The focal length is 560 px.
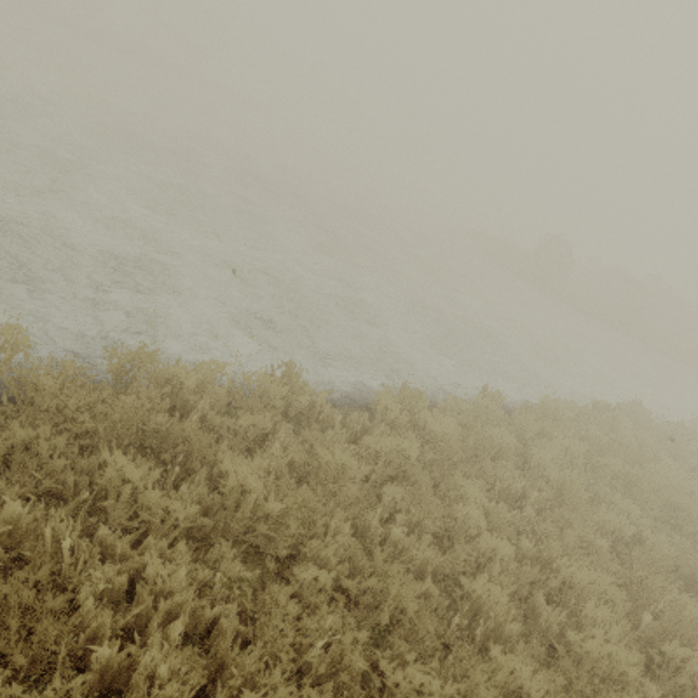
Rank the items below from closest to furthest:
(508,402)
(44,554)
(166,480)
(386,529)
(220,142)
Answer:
1. (44,554)
2. (166,480)
3. (386,529)
4. (508,402)
5. (220,142)

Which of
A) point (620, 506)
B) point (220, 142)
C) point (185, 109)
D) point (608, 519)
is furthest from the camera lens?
point (185, 109)

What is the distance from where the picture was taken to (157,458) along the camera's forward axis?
526 cm

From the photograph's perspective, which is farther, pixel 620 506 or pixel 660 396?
pixel 660 396

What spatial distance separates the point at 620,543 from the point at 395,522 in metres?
3.62

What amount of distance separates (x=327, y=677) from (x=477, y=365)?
378 inches

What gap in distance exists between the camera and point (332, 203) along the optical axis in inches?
946

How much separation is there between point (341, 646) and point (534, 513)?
3950 mm

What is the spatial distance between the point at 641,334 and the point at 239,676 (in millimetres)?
30613

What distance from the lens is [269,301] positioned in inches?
414

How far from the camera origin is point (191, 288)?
9.33 m

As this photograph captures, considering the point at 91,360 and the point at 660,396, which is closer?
the point at 91,360

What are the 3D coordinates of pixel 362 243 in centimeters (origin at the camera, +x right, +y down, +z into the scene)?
(43, -374, 1924)

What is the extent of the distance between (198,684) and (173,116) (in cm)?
2810

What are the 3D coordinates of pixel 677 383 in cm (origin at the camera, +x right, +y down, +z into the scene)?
(1354, 127, 2402)

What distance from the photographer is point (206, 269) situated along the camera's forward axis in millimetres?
10427

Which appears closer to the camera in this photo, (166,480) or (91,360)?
(166,480)

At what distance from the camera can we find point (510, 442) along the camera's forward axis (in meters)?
8.23

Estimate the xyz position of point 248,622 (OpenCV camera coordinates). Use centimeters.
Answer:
(-69, 184, 397)

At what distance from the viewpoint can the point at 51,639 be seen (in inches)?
125

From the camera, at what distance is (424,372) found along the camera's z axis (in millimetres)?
10956
